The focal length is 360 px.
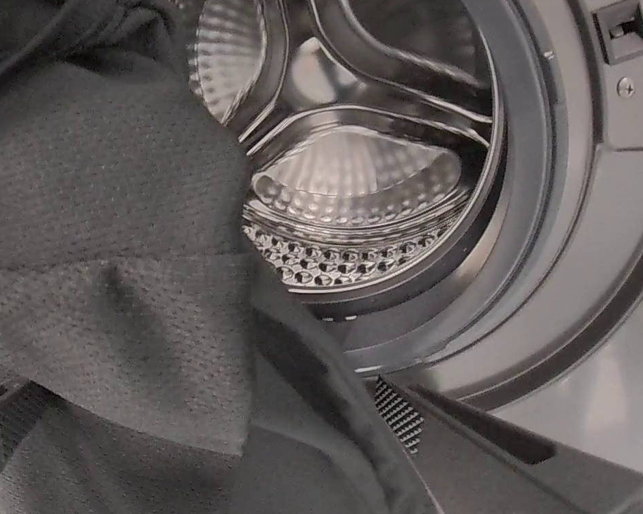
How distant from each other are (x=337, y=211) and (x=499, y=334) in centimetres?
31.8

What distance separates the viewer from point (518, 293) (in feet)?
0.614

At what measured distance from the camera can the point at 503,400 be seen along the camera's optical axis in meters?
0.236

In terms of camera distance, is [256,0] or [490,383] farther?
[256,0]

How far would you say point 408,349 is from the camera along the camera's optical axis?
0.752 feet

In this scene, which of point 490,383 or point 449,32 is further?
point 449,32

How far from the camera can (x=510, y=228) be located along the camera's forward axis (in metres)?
0.166

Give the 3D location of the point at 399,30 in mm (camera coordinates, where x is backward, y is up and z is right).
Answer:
(-366, 250, 104)

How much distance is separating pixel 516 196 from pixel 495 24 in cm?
7.2

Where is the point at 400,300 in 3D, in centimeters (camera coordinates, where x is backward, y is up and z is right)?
(-26.6, -3.2, 5.7)

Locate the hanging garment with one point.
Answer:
[65, 195]

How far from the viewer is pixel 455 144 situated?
1.426 ft

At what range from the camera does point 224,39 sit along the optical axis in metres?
0.400

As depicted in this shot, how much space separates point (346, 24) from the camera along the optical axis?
0.358m

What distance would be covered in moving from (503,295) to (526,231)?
3.9 cm

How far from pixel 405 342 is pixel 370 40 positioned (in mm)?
325

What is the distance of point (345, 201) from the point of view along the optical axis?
1.619 ft

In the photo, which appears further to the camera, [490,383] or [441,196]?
[441,196]
